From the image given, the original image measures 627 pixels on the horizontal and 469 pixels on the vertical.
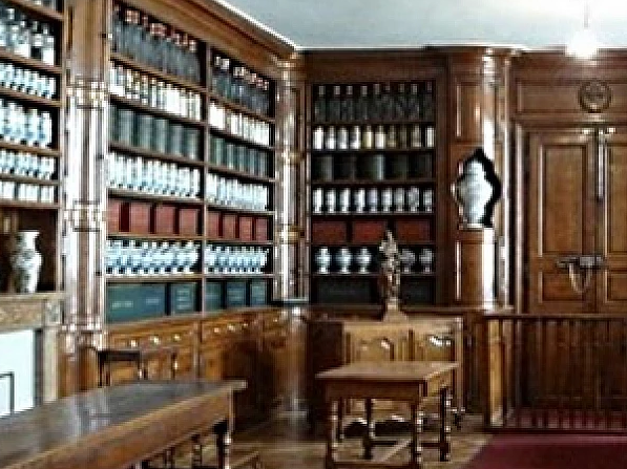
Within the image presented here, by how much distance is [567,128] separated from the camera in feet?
28.8

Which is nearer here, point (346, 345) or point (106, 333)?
point (106, 333)

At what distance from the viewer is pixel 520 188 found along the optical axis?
8841 millimetres

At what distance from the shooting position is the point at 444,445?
21.8ft

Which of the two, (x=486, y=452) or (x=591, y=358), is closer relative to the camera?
(x=486, y=452)

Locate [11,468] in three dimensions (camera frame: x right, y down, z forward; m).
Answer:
(-0.76, 0.60, 2.91)

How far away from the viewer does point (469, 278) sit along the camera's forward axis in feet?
28.0

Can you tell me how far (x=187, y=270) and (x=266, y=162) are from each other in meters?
1.74

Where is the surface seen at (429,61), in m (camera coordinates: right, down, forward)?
(0.93, -1.39, 8.82)

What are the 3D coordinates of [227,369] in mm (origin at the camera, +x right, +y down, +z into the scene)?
(-587, 937, 7743)

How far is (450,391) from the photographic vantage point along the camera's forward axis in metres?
7.63

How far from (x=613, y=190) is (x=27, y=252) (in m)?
4.89

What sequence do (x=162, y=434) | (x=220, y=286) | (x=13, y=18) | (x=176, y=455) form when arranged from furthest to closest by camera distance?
1. (x=220, y=286)
2. (x=176, y=455)
3. (x=13, y=18)
4. (x=162, y=434)

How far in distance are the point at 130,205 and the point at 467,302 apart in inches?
115

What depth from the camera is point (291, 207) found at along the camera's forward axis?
357 inches

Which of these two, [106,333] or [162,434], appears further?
[106,333]

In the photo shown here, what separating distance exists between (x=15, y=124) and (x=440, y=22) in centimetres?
342

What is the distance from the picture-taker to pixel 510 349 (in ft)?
28.3

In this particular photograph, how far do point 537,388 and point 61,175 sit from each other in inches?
177

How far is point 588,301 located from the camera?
871 centimetres

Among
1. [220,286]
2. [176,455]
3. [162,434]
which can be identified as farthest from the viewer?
[220,286]

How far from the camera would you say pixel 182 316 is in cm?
716

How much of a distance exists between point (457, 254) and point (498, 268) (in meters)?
0.40
